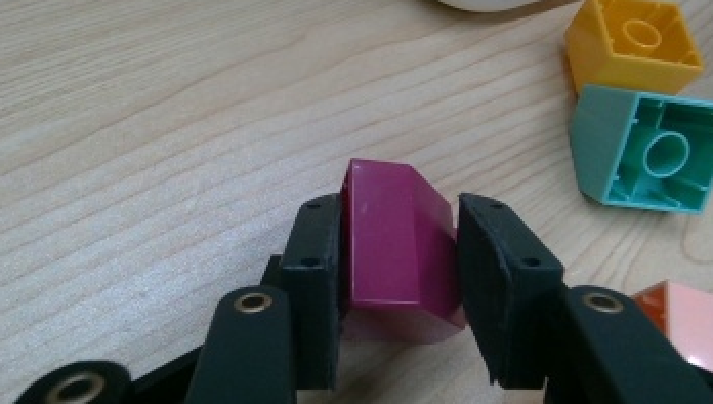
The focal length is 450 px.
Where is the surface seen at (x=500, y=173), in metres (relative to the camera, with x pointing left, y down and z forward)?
(-0.045, -0.009, 0.139)

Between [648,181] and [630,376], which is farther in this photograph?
[648,181]

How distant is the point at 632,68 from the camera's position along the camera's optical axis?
13.9 cm

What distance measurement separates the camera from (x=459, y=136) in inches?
5.66

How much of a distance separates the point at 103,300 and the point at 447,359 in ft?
0.280

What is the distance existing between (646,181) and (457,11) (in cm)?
9.1

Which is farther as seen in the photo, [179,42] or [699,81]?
[699,81]

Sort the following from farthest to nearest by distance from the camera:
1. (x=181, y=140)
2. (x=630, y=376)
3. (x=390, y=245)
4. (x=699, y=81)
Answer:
(x=699, y=81), (x=181, y=140), (x=390, y=245), (x=630, y=376)

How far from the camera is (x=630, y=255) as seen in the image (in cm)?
13.1

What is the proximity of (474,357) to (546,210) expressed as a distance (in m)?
0.052

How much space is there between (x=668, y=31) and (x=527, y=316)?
13.5cm

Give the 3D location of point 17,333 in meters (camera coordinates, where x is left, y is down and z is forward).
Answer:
(0.078, 0.030, 0.101)

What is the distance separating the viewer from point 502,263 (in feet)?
0.247

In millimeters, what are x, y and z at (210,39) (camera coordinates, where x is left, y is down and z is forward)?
(49, -55, 150)

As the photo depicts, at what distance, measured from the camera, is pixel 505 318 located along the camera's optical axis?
0.244 feet

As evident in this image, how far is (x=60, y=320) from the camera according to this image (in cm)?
10.3

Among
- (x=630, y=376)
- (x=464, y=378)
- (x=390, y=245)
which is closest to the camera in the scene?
(x=630, y=376)

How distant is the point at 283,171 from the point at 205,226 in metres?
0.027

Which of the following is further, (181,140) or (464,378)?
(181,140)

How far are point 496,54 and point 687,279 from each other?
3.78 inches

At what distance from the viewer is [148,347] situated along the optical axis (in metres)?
0.103

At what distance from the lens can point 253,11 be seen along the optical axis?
15.9 cm

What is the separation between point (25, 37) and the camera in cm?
14.1
